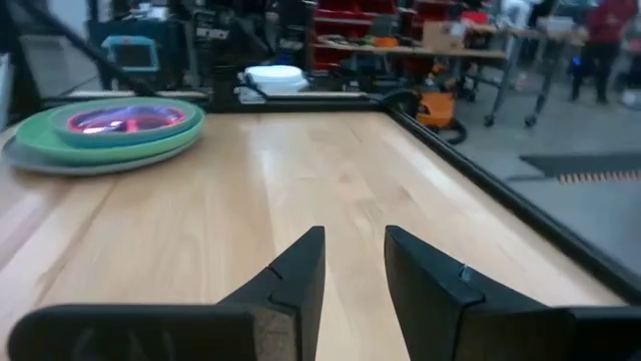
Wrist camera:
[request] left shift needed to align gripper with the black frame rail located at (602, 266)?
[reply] no
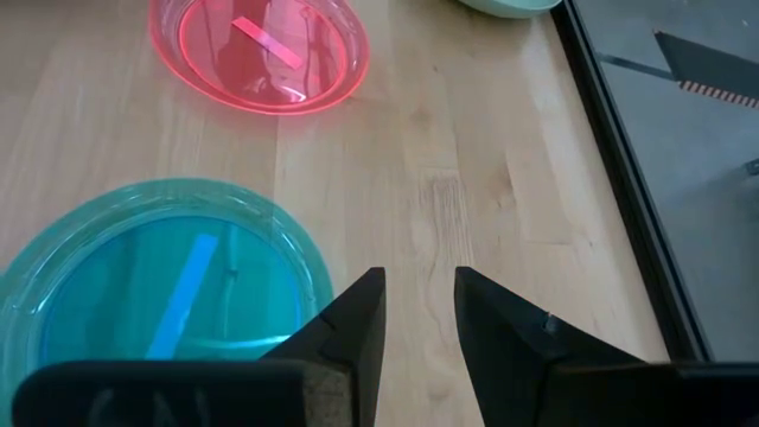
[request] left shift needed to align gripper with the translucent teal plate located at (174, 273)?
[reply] yes
